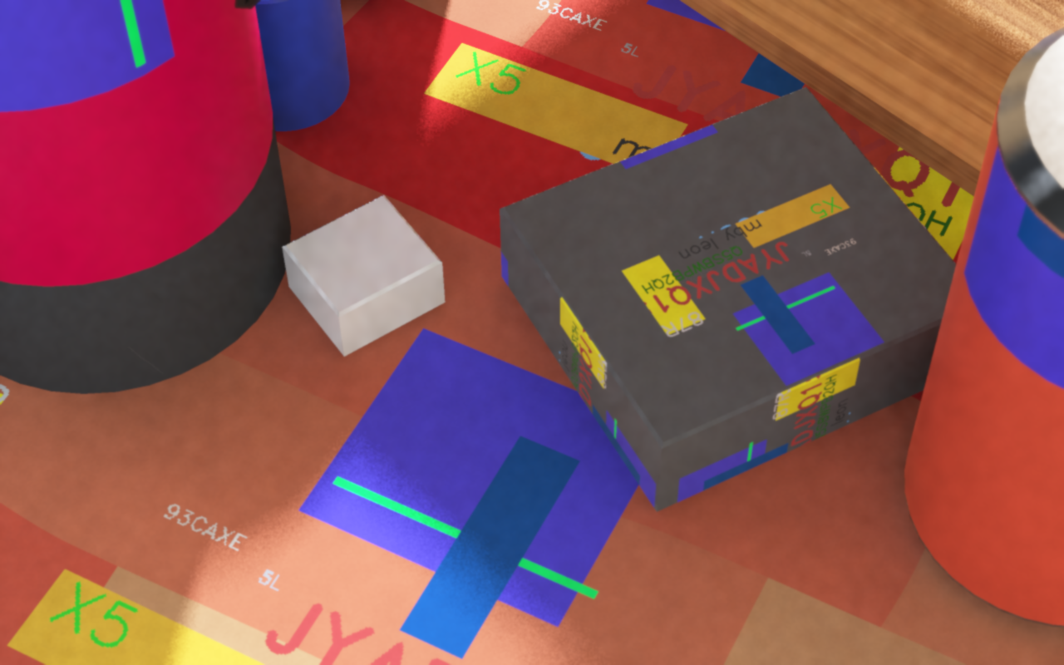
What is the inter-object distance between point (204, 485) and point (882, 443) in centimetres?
15.3

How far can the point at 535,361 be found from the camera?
18.00 inches

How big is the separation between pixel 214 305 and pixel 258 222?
0.071ft

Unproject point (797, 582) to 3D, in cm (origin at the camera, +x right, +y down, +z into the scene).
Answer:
(5.7, 5.4, 42.1)

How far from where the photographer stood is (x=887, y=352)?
0.428 meters

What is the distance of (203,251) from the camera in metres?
0.431

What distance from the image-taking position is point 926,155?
1.611 ft

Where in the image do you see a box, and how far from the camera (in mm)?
(730, 293), 435 mm

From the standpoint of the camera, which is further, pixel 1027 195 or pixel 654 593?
pixel 654 593

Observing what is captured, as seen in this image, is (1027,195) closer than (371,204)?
Yes

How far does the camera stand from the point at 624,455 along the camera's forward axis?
1.431ft

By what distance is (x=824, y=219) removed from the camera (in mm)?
448

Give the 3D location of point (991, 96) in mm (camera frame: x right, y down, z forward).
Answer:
(116, -60, 495)

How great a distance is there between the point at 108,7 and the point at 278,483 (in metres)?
0.120

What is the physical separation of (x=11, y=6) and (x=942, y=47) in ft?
0.823

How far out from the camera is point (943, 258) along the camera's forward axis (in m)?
0.440

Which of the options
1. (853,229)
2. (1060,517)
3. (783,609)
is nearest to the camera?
(1060,517)

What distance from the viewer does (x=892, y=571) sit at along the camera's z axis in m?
0.422
